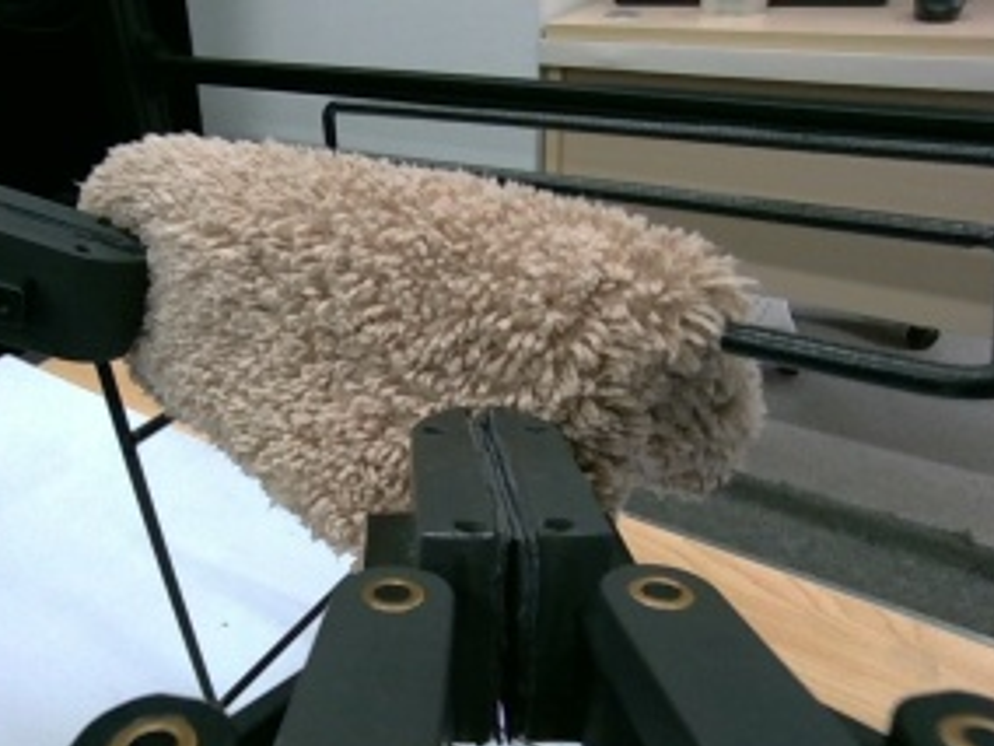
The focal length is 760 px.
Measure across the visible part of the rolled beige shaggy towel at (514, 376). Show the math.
True size ~ 12.0 cm
Endpoints: (144, 320), (764, 415)
Size in pixels = sqrt((764 - 144)**2 + (415 - 320)**2) = 627 px
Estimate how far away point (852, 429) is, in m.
1.508
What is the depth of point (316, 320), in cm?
13.2
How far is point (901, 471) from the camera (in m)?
1.396
